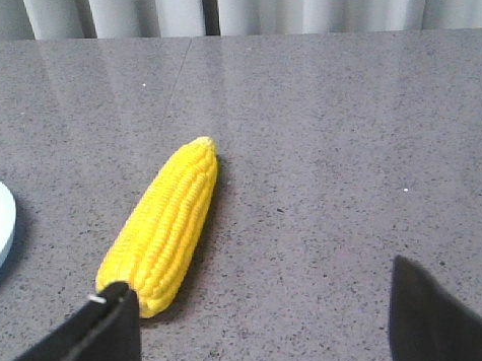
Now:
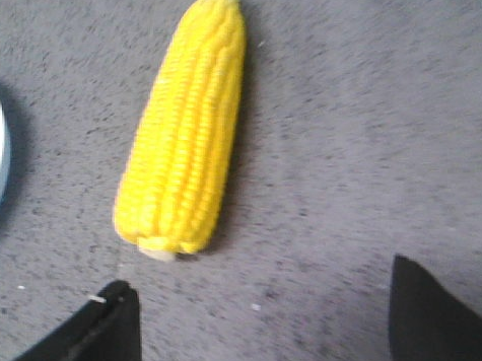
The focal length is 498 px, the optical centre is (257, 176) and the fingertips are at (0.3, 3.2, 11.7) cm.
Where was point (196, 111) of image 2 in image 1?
[176, 207]
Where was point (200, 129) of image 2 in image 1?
[177, 219]
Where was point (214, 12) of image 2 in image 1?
[198, 151]
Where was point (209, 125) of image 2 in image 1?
[184, 218]
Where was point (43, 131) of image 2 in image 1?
[42, 231]
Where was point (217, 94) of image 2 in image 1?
[193, 200]
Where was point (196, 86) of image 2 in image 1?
[178, 192]
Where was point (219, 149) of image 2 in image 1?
[189, 236]
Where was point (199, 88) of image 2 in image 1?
[180, 194]
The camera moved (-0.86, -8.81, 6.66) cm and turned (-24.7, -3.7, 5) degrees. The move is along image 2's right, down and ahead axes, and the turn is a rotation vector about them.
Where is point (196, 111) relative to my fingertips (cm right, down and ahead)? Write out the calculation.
Match in image 1: (176, 207)
Lens distortion: small
Corrected for the turn = (176, 207) rotated by (24.7, 3.7, -5) degrees = (198, -9)
Shift in y = -9 − 111 = -120 px
Pixels from centre = -9 − 176 = -185 px
Depth = (focal length × move down − pixels from centre × move ahead) ÷ shift = (498 × (-8.81) − (-185) × 6.66) ÷ (-120) = (-4387.38 − (-1232.1)) ÷ (-120) = -3155.28 ÷ (-120) = 26.3 cm
Right of the camera = (x − centre x) × depth ÷ focal length = (196 − 257) × 26.3 ÷ 498 = -3.2 cm
Down from the camera = (y − centre y) × depth ÷ focal length = (111 − 176) × 26.3 ÷ 498 = -3.4 cm
Offset = (right, down, depth) − fingertips = (-3.2, -3.4, 26.3) − (0.3, 3.2, 11.7) = (-3.5, -6.6, 14.6) cm
Would closing now pinch that exact spot? no
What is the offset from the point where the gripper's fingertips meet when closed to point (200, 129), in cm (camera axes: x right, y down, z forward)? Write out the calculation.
Match in image 1: (177, 219)
Lens distortion: small
Corrected for the turn = (177, 219) rotated by (24.7, 3.7, -5) degrees = (201, 4)
Shift in y = 4 − 129 = -125 px
Pixels from centre = 4 − 176 = -172 px
Depth = (focal length × move down − pixels from centre × move ahead) ÷ shift = (498 × (-8.81) − (-172) × 6.66) ÷ (-125) = (-4387.38 − (-1145.52)) ÷ (-125) = -3241.86 ÷ (-125) = 25.9 cm
Right of the camera = (x − centre x) × depth ÷ focal length = (200 − 257) × 25.9 ÷ 498 = -3.0 cm
Down from the camera = (y − centre y) × depth ÷ focal length = (129 − 176) × 25.9 ÷ 498 = -2.4 cm
Offset = (right, down, depth) − fingertips = (-3.0, -2.4, 25.9) − (0.3, 3.2, 11.7) = (-3.3, -5.6, 14.2) cm
Would closing now pinch that exact spot? no
